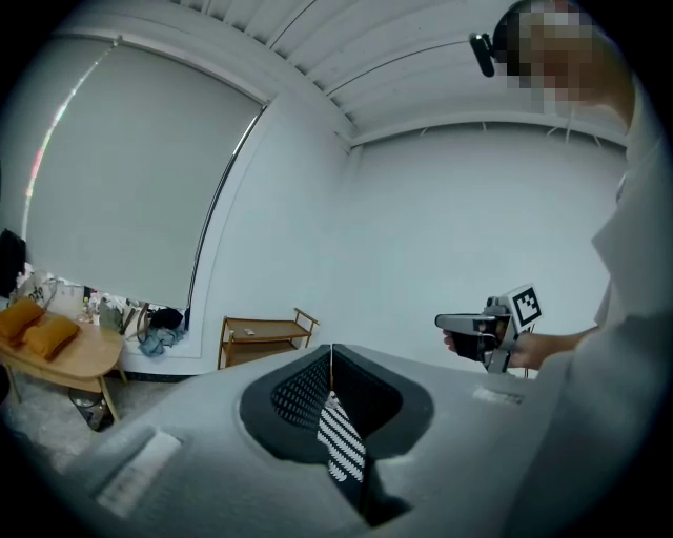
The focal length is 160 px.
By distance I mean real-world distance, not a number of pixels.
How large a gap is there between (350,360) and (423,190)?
4.690 feet

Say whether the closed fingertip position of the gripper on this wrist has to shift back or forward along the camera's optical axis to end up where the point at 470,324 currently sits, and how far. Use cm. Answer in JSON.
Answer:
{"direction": "forward", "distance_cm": 8.8}

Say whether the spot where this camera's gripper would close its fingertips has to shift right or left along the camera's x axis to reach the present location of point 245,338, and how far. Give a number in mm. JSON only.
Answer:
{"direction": "left", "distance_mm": 592}

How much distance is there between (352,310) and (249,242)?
1017mm

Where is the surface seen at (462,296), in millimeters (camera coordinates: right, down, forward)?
(802, 190, 822)

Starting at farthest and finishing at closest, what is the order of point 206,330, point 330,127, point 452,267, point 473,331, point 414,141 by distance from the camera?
point 330,127
point 414,141
point 206,330
point 452,267
point 473,331

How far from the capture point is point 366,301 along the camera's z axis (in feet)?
4.14

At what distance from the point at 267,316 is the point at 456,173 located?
2.01 metres

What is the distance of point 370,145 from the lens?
5.242ft

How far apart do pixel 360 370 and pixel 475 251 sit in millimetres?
1168

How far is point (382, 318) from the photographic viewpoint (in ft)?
3.74

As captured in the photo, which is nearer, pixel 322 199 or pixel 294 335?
pixel 294 335

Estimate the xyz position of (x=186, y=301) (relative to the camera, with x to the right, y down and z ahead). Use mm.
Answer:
(-1172, 281, 1004)

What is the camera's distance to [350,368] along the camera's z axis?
0.271ft

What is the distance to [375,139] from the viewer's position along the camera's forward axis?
1438 millimetres

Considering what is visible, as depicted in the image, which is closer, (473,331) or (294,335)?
(473,331)

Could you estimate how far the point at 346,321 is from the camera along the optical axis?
134.0cm

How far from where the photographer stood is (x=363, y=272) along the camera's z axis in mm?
1342

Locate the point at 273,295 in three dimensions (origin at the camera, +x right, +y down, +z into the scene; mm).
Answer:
(-539, 273, 1405)

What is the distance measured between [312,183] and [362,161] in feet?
2.25

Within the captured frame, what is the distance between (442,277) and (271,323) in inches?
55.40

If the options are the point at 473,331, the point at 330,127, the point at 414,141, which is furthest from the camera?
the point at 330,127

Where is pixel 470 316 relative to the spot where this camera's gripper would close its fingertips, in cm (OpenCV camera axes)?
(21.6, 2.9, 9.6)

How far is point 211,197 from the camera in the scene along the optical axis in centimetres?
101.3

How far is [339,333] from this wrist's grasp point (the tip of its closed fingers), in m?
1.36

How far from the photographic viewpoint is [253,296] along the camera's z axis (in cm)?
127.5

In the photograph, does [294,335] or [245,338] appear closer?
[245,338]
